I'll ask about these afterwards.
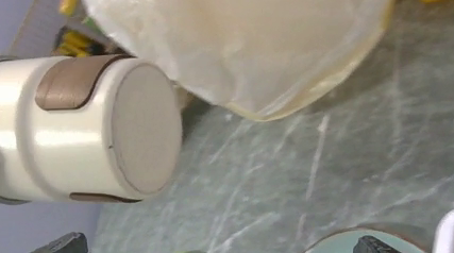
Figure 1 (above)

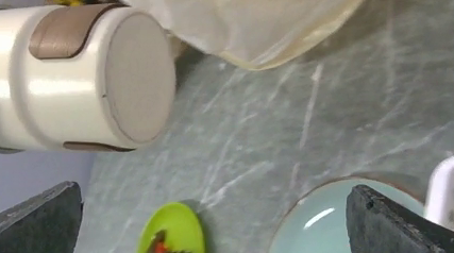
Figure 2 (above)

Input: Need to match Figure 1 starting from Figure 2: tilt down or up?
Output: up
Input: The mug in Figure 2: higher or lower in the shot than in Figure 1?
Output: higher
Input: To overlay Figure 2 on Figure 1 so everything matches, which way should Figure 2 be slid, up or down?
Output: down
